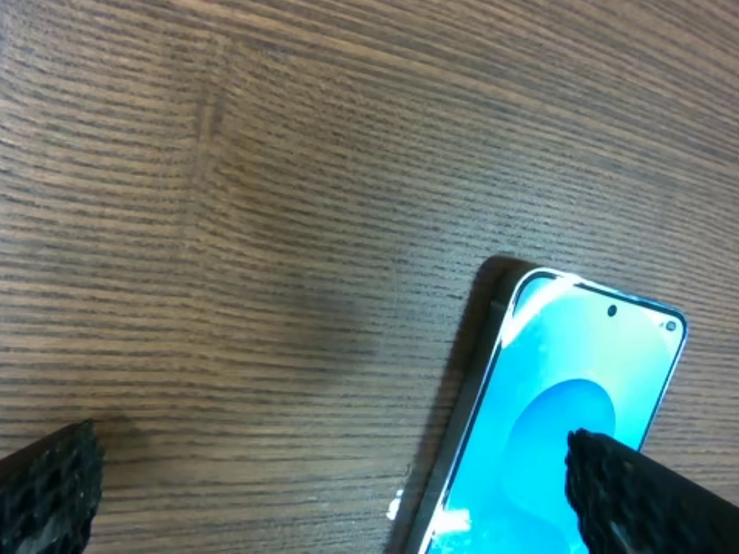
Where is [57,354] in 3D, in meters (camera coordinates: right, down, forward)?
(-0.059, 0.015, 0.091)

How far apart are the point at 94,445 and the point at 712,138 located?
0.183 metres

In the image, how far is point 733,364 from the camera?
0.612 feet

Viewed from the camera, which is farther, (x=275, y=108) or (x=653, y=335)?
(x=653, y=335)

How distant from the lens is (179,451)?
0.344ft

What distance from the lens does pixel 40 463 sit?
2.93 inches

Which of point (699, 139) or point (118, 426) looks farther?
point (699, 139)

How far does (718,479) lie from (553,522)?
93mm

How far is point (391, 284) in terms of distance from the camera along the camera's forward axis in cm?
11.8

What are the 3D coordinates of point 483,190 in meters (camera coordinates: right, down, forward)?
(0.028, -0.021, 0.124)

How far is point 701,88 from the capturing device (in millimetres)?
149

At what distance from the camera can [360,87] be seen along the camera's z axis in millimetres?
105

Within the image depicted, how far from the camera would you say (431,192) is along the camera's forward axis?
0.118 meters

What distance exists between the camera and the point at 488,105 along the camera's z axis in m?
0.119

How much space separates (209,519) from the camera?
4.38 inches

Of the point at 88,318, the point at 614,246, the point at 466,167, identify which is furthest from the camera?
the point at 614,246

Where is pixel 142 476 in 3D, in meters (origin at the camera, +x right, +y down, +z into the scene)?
(-0.048, 0.042, 0.102)

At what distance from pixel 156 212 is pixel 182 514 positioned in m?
0.067

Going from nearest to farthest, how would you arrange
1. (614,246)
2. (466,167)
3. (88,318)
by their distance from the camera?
(88,318) < (466,167) < (614,246)

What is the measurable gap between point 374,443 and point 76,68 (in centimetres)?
10.3

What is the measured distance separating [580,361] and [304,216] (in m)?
0.088

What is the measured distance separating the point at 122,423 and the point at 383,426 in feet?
0.199

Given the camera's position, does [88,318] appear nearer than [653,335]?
Yes
